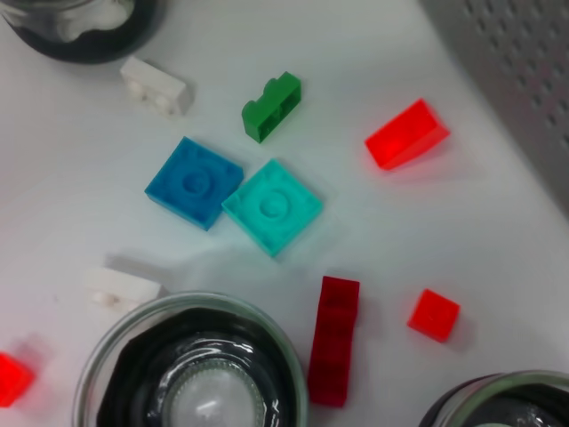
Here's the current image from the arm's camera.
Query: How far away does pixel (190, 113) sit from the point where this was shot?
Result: 26.3 cm
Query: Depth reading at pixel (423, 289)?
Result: 23.3 cm
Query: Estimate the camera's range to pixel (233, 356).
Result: 21.6 cm
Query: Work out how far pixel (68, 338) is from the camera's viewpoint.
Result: 22.8 cm
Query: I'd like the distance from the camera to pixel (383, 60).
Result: 27.1 cm
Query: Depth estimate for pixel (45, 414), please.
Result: 21.7 cm
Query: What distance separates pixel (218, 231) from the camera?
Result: 24.3 cm
